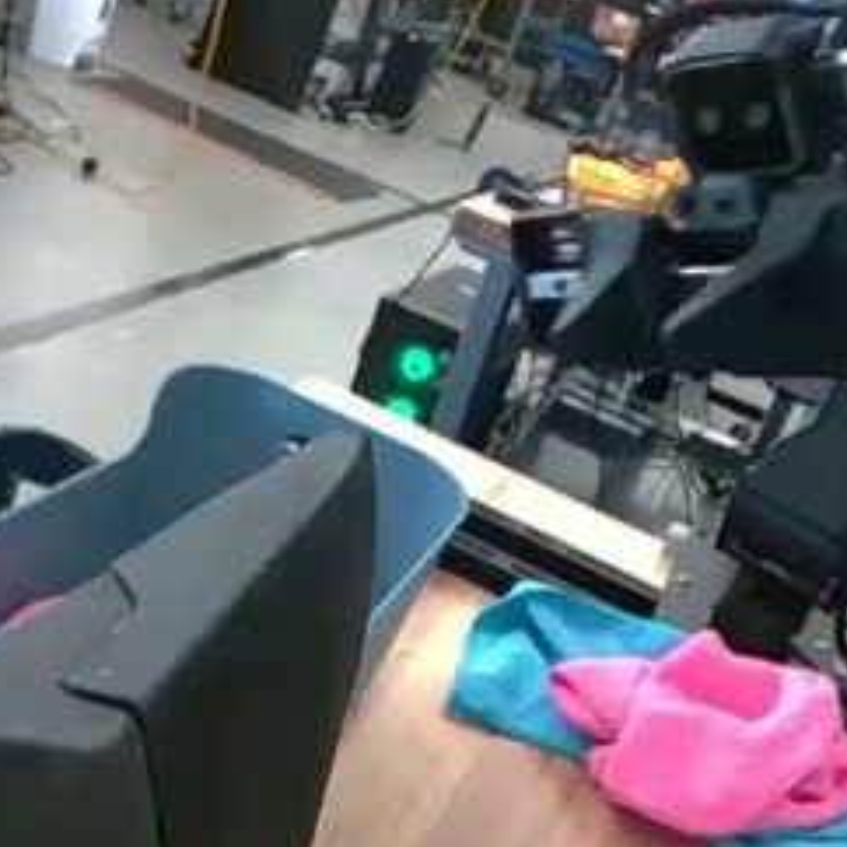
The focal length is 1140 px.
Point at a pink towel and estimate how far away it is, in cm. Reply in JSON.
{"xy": [729, 757], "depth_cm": 58.6}
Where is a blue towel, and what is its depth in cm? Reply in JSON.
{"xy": [533, 628], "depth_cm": 70.6}
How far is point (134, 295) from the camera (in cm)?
338.1
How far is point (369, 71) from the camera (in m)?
5.823
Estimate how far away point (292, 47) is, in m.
5.709
